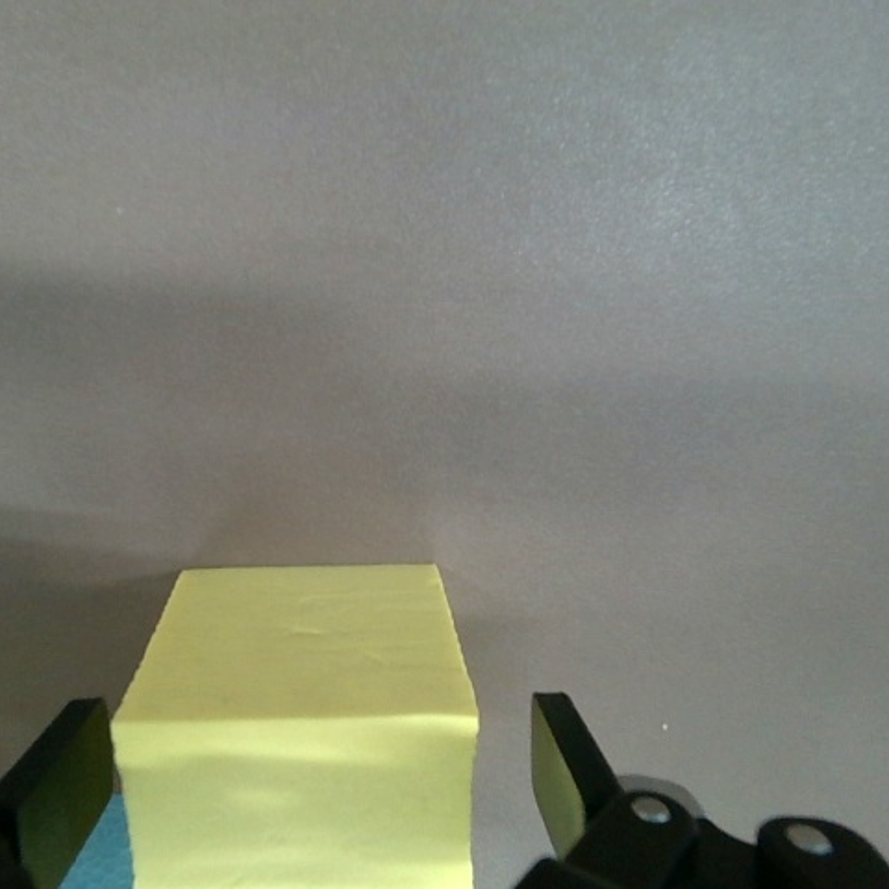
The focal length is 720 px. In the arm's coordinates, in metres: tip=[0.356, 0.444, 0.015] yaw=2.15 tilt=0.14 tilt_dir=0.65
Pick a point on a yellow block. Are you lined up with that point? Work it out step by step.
Yellow block: pixel (299, 725)
Going straight down, the gripper lands at: (322, 708)
Gap right in the image ~ -0.002 m
Gap up in the image ~ 0.025 m, ignoring height (the point only appears below the landing spot because of the viewpoint)
Image right, in the arm's axes = (cos(yaw), sin(yaw)) = (cos(2.15), sin(2.15)) = (-0.547, 0.837)
Image up, in the arm's axes = (-sin(yaw), cos(yaw)) = (-0.837, -0.547)
Move = gap right * image right + gap up * image up = -0.002 * (-0.547, 0.837) + 0.025 * (-0.837, -0.547) = (-0.020, -0.015) m
New position = tip + move = (0.356, 0.444) + (-0.020, -0.015) = (0.336, 0.429) m
Length of the move = sqrt((-0.020)**2 + (-0.015)**2) = 0.025 m
Lined up (within 0.02 m)? 0.025 >= 0.02, so no
